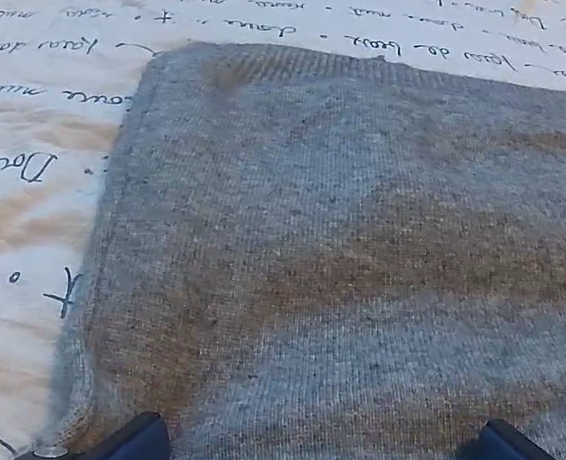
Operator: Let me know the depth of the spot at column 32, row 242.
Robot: approx. 0.197 m
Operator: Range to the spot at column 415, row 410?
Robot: approx. 0.146 m
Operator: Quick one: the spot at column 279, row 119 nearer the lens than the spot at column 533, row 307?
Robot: no
